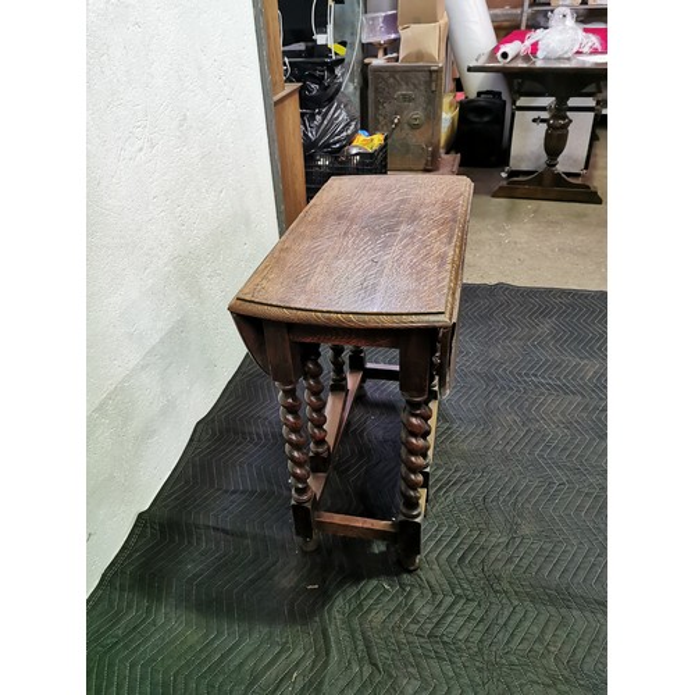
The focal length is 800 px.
camera-to-black plastic bag at (330, 127) distance	3.82 m
distant one of the oak drop leaf table at (357, 307), the cardboard box at (424, 42)	the cardboard box
3D dist the cardboard box at (424, 42) to the surface at (167, 72)	2.25 m
distance the black plastic bag at (330, 127) to the oak drop leaf table at (357, 307)	1.99 m
depth reading for the black plastic crate at (342, 167)	3.77 m
farther from lens, the surface at (167, 72) or the surface at (398, 72)	the surface at (398, 72)
depth reading for the surface at (110, 558)	2.41 m
camera range to the surface at (473, 432)	2.70 m
